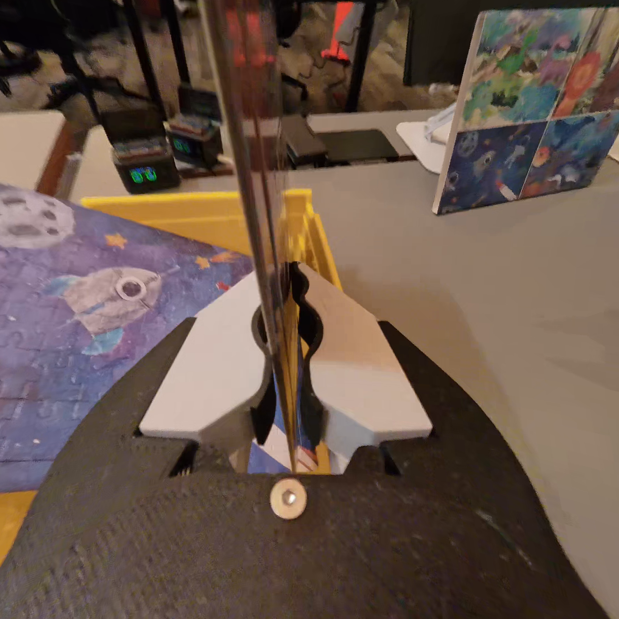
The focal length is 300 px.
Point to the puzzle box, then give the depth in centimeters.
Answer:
(544, 105), 39.7 centimeters

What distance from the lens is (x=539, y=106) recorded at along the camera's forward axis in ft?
1.30

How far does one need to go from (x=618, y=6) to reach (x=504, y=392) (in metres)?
0.51

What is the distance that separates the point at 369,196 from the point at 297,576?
479 millimetres

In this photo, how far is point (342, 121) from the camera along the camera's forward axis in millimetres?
581

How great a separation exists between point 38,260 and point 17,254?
0.01 m

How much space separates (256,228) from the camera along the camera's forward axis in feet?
0.19

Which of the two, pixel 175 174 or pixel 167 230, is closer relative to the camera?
pixel 167 230

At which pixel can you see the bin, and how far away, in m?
(206, 211), 0.290 m

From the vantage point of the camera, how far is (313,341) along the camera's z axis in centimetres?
9.5

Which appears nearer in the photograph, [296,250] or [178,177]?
[296,250]

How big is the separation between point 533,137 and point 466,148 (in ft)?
0.37

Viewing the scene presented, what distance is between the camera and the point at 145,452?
0.06 meters

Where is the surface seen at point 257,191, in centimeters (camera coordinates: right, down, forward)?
(-1.0, -2.3, 5.7)

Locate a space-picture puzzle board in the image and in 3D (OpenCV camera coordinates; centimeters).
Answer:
[48,321], at (-17.4, 0.7, 19.5)

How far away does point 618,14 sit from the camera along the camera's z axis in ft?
1.16

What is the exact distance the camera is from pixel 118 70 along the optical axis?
6.990 ft

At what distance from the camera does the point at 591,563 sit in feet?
0.82

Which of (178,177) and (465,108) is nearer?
(465,108)

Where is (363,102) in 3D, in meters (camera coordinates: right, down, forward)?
(0.394, -1.536, 2.166)
